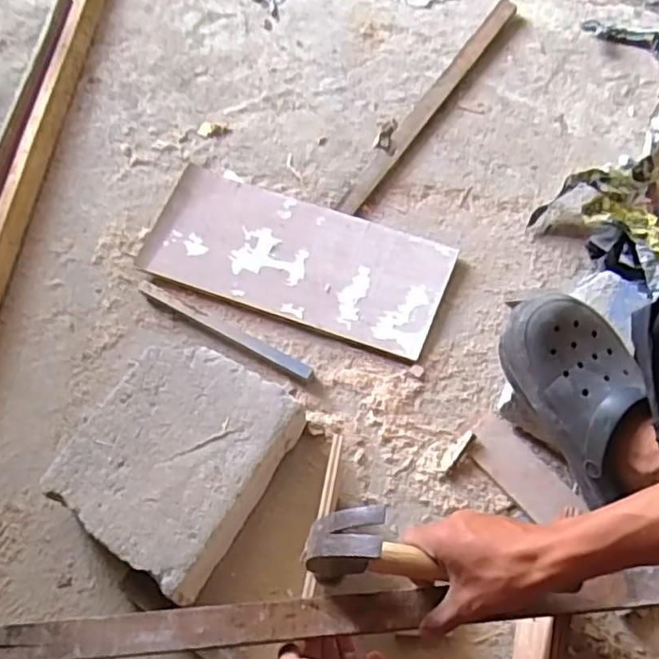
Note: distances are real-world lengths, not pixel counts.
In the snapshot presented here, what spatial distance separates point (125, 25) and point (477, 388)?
0.860 metres

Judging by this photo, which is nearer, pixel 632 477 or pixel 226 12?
pixel 632 477

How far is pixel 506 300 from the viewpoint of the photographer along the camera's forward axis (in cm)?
83.7

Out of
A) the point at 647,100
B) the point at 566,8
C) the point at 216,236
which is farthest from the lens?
the point at 566,8

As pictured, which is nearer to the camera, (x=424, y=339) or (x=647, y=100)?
(x=424, y=339)

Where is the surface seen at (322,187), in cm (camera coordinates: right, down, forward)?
(-0.6, -19.5, 97.2)

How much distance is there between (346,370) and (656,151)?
1.829 feet

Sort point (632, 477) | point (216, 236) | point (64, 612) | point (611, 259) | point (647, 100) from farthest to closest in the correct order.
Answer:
point (647, 100), point (216, 236), point (611, 259), point (64, 612), point (632, 477)

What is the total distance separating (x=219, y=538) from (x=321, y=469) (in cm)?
14.8

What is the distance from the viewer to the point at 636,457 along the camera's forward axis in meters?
0.582

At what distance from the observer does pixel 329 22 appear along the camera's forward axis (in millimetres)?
1149

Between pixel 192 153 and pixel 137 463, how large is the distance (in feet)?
1.693

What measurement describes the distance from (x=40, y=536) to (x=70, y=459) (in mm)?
116

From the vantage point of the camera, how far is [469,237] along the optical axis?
909mm

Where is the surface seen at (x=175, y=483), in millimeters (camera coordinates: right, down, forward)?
(-164, 167, 683)

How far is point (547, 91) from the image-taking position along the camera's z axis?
3.421ft

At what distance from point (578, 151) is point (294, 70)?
1.497 feet

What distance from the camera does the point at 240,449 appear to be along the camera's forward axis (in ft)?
2.286

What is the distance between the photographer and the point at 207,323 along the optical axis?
853mm

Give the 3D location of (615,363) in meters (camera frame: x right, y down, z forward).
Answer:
(0.291, 0.036, 0.637)

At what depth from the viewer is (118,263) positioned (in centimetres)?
92.8

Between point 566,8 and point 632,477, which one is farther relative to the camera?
point 566,8

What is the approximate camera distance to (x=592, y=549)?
0.391 meters
